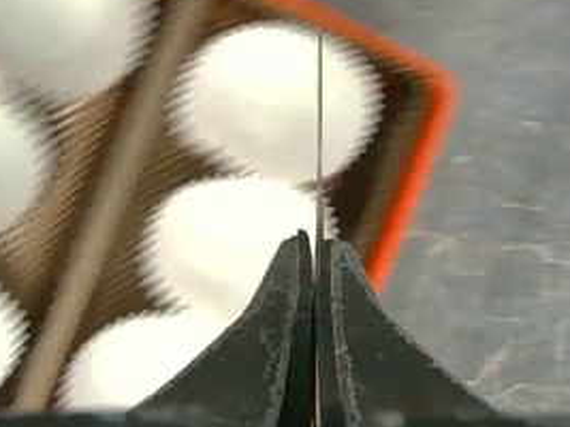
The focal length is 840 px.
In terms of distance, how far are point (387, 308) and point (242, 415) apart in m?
0.330

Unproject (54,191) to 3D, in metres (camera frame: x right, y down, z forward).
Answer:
(-0.085, -0.009, 0.313)

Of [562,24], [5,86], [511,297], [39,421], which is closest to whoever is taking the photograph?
[39,421]

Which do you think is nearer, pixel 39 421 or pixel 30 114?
pixel 39 421

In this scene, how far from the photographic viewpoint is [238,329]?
0.104 m

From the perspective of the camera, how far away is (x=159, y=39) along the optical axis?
0.298 m

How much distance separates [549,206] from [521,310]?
56mm

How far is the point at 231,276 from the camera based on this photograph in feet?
1.107

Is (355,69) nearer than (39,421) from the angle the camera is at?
No

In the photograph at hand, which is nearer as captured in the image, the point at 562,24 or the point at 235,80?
the point at 235,80

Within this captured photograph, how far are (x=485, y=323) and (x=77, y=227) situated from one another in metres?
0.216

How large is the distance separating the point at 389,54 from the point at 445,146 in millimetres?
91

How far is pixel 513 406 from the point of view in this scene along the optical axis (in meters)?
0.443

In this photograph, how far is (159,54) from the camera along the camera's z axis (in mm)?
297

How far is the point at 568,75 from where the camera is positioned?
16.03 inches

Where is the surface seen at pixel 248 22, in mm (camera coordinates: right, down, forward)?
(-14, -73, 313)

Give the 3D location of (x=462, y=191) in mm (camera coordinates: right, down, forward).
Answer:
(86, -11, 402)

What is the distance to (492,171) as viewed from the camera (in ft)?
1.330

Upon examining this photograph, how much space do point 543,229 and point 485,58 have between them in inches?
3.77

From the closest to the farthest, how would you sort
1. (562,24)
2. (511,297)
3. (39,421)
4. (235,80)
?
(39,421) → (235,80) → (562,24) → (511,297)

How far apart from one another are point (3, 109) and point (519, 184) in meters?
0.246

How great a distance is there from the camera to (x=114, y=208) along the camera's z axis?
305mm

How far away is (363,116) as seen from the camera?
1.112 feet
